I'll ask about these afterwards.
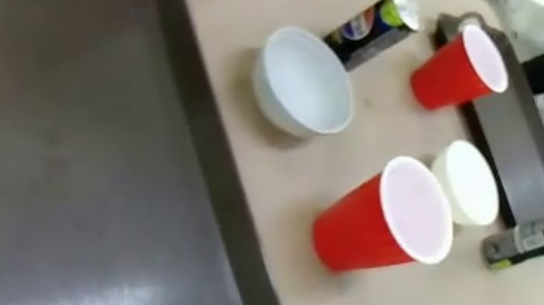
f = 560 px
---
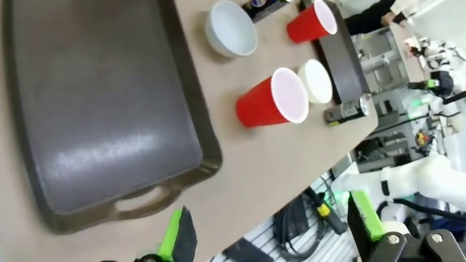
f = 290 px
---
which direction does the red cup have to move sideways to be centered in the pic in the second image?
left
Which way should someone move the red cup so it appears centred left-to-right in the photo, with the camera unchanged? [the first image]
left
